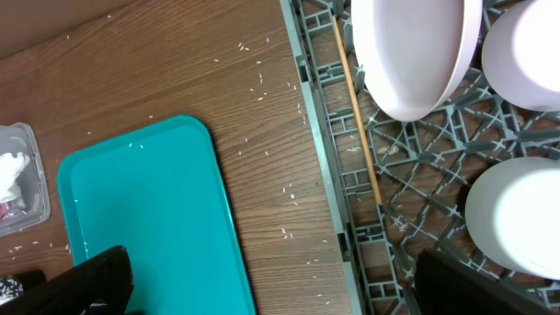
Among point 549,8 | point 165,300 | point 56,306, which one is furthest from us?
point 165,300

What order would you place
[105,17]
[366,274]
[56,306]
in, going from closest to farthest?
[56,306] → [366,274] → [105,17]

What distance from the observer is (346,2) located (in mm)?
388

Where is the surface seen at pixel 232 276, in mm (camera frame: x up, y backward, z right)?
(-176, -440, -71)

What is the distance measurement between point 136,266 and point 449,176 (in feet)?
1.571

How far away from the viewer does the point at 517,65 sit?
0.277m

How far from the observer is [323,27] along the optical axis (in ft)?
1.272

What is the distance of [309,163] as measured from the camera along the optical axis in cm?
41.4

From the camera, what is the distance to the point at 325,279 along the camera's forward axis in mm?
409

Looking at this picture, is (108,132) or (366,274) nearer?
(366,274)

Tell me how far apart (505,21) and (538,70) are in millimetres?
61

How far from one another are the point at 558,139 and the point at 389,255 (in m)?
0.223

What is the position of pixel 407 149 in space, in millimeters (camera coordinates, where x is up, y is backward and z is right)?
(10, -367, 156)

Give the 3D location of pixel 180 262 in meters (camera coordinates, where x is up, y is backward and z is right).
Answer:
(-0.162, -0.461, -0.154)

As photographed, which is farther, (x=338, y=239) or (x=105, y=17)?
(x=105, y=17)

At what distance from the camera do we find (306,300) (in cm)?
41.5

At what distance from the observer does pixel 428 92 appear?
0.269 meters

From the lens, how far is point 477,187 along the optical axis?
312 millimetres

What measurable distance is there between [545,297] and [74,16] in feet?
2.508

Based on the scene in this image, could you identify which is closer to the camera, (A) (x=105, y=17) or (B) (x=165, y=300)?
(B) (x=165, y=300)

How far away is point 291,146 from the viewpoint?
16.53 inches

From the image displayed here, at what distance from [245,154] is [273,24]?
0.191 m

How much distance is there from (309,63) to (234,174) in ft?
0.622
